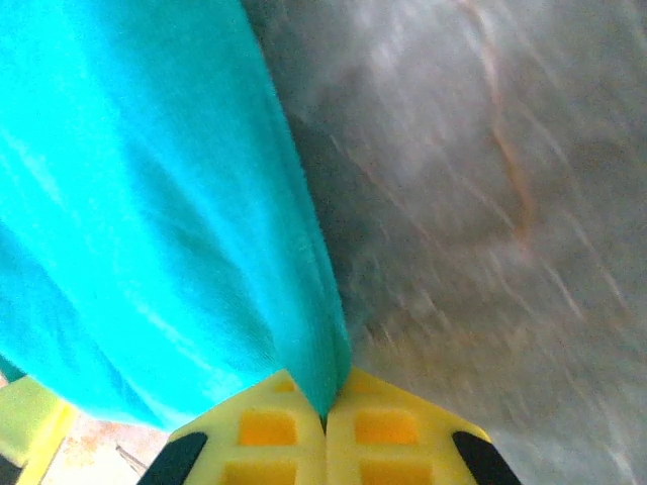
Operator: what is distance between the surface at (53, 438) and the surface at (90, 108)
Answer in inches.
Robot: 7.1 in.
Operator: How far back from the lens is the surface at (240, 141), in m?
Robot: 0.064 m.
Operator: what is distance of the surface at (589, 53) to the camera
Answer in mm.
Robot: 40 mm.
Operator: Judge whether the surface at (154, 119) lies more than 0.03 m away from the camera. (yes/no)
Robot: Yes.
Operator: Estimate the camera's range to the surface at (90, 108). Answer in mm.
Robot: 74 mm.
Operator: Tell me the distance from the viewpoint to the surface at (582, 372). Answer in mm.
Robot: 61 mm.
